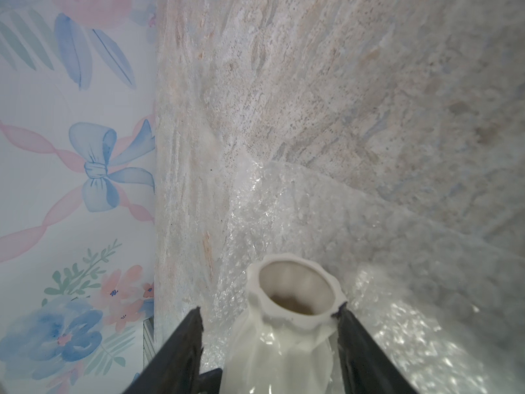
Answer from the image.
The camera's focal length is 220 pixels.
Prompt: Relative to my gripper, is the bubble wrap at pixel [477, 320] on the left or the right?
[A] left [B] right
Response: B

